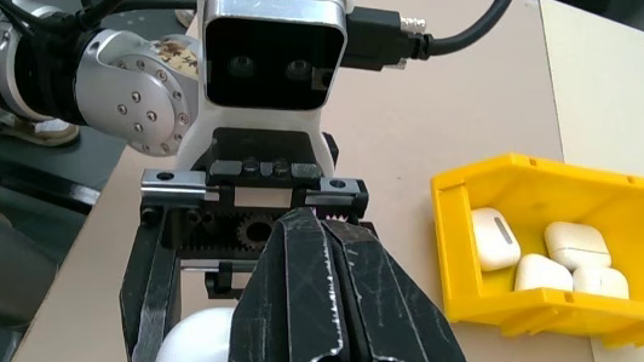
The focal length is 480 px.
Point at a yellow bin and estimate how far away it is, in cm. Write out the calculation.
Pixel: (538, 193)
Edges: (546, 329), (565, 165)
Size in pixels = √((565 − 546)² + (329 − 165)²) = 165 px
Actual size ≈ 11.8 cm
Depth = focal length × actual size ÷ size in pixels = 480 × 11.8 ÷ 165 = 34.3 cm
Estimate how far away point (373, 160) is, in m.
0.41
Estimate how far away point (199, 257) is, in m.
0.15
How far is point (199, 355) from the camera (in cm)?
10.1
